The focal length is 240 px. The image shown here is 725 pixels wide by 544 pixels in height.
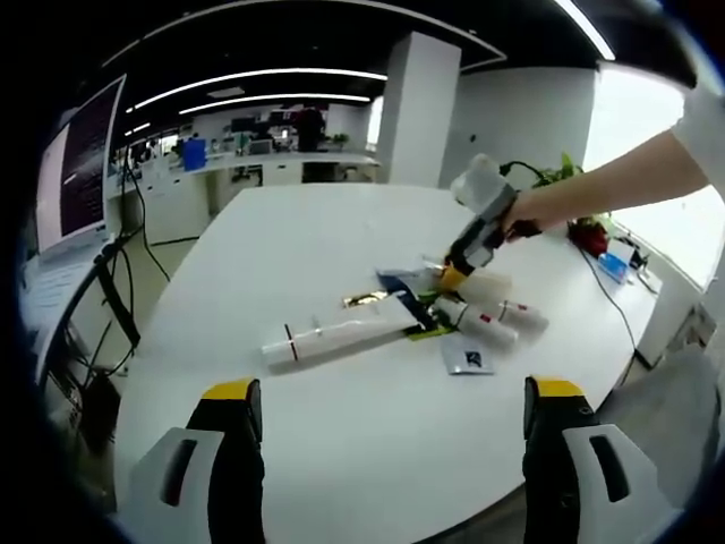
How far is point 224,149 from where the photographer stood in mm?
3800

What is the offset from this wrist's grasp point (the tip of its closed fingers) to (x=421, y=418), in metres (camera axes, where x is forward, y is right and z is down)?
(0.075, 0.036, 0.082)

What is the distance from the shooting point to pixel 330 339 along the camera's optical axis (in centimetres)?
24.5

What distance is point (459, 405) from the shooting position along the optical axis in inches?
8.44

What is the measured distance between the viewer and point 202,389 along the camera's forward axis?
17.5cm

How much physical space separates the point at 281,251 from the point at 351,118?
5.708 metres

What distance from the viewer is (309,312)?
0.305 meters

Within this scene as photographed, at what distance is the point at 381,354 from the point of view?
26.4 cm

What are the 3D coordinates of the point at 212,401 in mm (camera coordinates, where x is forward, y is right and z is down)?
(71, -74, 51)

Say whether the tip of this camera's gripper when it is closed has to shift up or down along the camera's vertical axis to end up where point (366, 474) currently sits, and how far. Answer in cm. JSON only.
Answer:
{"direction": "down", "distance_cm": 10.8}

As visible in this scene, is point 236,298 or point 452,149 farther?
point 452,149

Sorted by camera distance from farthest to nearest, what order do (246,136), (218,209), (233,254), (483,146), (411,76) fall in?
(246,136) > (483,146) > (218,209) > (411,76) > (233,254)

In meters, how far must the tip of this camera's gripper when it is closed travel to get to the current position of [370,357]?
0.139

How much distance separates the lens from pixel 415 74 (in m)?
1.952

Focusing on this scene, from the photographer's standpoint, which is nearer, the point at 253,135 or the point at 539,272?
the point at 539,272

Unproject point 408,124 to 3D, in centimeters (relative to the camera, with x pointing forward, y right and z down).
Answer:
(233.4, 24.7, -178.7)

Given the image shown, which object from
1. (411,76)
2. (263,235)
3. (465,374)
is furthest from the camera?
(411,76)

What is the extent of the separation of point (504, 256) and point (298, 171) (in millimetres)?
2095

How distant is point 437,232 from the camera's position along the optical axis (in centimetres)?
61.6

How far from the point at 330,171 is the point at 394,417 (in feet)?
10.816

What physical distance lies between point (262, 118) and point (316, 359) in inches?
225.93

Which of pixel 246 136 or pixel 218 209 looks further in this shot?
pixel 246 136

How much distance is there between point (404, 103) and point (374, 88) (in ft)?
10.486

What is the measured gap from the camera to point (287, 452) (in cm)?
15.1

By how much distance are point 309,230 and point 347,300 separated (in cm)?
27.3

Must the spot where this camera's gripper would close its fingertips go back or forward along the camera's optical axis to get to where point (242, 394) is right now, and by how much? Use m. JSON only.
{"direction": "back", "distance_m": 0.044}

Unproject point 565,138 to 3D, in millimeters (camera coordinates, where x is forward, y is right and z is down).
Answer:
(1625, 1845, -1452)
